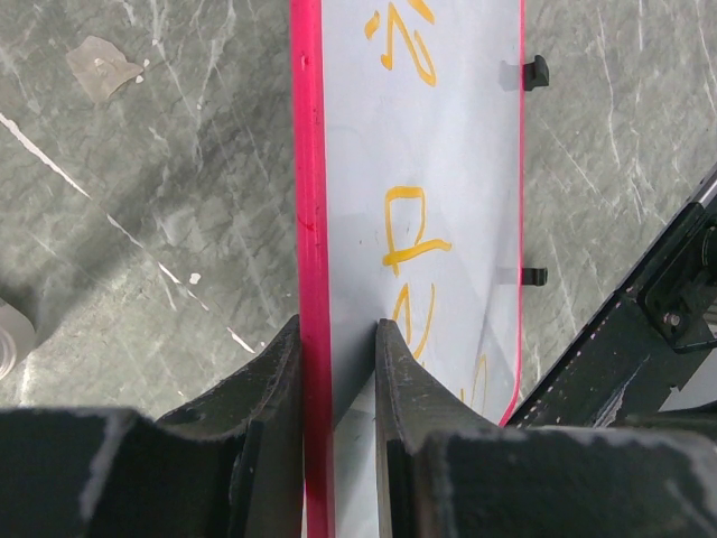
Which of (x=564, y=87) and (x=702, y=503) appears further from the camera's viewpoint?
(x=564, y=87)

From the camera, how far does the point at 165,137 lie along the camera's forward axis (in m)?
0.29

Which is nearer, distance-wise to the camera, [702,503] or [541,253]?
[702,503]

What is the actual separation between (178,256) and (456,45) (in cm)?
19.8

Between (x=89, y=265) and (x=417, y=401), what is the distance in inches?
10.25

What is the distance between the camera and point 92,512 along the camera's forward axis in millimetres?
34

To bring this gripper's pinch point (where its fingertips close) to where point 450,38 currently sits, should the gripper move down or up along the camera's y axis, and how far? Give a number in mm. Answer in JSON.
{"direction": "up", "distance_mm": 115}

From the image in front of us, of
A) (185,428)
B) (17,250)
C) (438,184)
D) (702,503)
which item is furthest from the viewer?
(17,250)

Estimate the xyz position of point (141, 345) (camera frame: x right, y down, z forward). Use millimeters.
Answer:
(-132, 47, 295)

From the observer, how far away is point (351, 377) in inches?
5.14

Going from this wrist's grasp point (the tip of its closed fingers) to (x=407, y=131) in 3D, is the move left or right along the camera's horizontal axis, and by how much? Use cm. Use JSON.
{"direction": "right", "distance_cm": 2.0}

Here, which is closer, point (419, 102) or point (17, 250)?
point (419, 102)

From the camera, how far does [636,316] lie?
429 mm

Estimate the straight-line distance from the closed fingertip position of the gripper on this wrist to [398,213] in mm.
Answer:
41

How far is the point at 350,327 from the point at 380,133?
0.06 meters

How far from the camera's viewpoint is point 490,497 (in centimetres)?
3.2

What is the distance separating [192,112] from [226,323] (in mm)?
132

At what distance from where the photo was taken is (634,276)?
1.406 ft

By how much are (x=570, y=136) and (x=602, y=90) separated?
52 millimetres

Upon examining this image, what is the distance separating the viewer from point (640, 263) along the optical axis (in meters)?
0.43

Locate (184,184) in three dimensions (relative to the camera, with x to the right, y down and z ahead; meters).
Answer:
(-0.106, -0.052, 0.296)

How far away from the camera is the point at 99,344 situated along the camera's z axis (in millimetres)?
287

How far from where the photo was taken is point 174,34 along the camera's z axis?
288mm

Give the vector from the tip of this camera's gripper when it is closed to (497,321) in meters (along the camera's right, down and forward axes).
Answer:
(0.090, 0.014, 0.148)

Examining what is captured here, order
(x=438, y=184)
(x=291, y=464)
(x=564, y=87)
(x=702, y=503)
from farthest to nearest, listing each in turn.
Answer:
(x=564, y=87)
(x=438, y=184)
(x=291, y=464)
(x=702, y=503)

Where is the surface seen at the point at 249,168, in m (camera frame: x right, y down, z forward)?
(-0.069, -0.064, 0.308)

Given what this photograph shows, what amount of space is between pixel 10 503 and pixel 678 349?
52.9 centimetres
